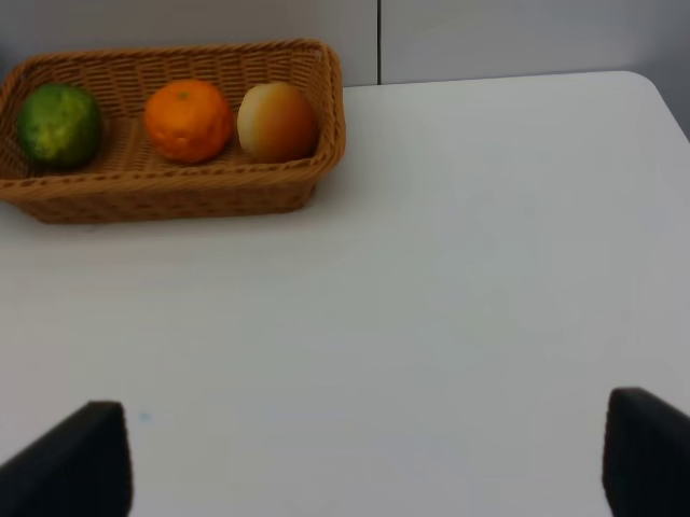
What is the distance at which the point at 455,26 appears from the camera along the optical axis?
62.3 cm

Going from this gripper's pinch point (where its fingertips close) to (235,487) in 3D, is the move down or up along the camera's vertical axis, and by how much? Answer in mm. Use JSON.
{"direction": "down", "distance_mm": 104}

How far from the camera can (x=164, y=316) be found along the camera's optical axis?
1.591 feet

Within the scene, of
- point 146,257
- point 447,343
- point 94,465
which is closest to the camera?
point 94,465

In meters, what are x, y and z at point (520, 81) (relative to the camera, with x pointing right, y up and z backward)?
(0.179, 0.184, -0.661)

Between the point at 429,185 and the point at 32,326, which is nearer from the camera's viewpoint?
the point at 32,326

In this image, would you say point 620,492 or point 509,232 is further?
point 509,232

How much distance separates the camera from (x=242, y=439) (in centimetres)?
41.2

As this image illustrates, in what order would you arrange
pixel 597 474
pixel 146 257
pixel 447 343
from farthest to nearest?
pixel 146 257, pixel 447 343, pixel 597 474

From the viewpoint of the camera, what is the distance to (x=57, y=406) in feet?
1.438

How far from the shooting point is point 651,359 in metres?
0.433

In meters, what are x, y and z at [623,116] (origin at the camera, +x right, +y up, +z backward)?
(0.261, 0.136, -0.611)

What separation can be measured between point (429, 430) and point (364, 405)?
0.145 feet

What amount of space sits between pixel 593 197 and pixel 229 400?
335mm

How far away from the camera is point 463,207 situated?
54.3 cm

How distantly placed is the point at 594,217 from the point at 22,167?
0.472 m

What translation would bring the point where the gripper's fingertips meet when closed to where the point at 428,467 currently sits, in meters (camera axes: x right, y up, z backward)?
(0.046, -0.092, -0.271)

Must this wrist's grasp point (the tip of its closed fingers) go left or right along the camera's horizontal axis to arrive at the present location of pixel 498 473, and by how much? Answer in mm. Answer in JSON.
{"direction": "right", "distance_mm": 87}

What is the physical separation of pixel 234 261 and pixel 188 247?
0.044 meters

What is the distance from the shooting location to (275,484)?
1.283 feet

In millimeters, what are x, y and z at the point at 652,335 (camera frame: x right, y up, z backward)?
(210, -49, -445)

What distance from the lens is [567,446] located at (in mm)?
395

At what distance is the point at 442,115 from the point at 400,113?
0.134ft

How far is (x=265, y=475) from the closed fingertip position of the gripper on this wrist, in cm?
29.7

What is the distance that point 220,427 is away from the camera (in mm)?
419

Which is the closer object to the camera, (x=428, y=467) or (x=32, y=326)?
(x=428, y=467)

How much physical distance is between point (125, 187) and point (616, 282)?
0.366 metres
